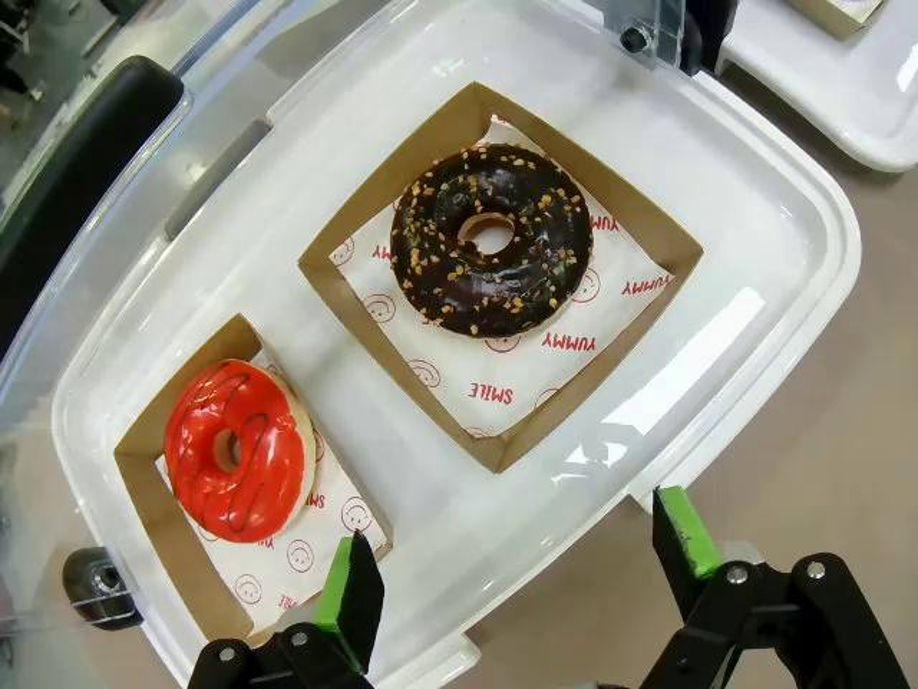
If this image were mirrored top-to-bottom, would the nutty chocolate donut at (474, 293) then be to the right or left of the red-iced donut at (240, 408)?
right
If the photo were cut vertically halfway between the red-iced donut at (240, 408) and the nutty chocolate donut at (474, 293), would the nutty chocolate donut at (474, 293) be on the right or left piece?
right
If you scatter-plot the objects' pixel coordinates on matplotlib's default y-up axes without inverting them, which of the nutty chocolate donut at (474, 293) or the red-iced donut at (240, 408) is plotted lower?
the nutty chocolate donut
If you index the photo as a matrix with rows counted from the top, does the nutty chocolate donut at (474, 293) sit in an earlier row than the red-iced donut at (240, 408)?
yes
